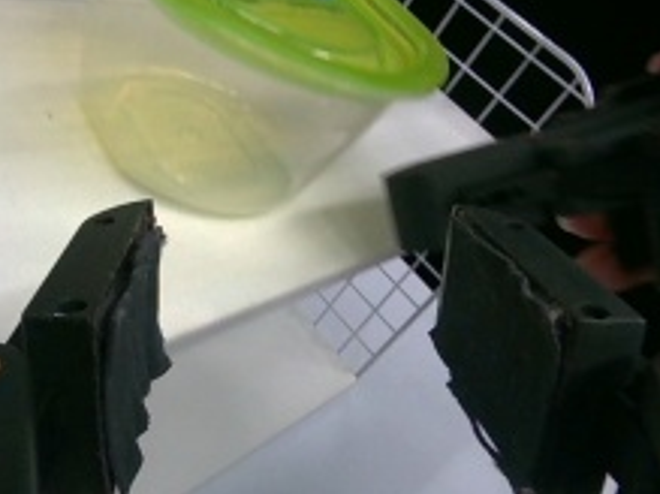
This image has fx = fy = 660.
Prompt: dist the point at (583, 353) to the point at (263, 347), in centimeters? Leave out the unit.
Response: 36.6

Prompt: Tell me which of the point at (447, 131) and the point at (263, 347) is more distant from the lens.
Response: point at (263, 347)

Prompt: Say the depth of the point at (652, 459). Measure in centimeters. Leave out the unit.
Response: 7.4

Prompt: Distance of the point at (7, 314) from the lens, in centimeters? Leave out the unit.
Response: 13.9

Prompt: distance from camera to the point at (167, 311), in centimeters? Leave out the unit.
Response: 15.3

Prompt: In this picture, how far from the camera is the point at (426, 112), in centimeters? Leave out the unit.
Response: 34.4

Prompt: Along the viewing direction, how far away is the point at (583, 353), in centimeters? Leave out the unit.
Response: 7.8

